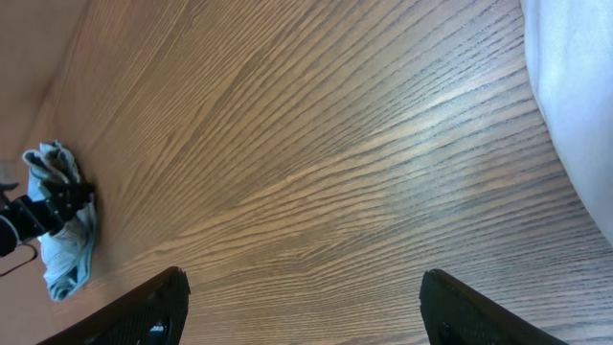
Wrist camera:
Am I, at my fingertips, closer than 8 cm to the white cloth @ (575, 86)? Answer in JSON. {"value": false}
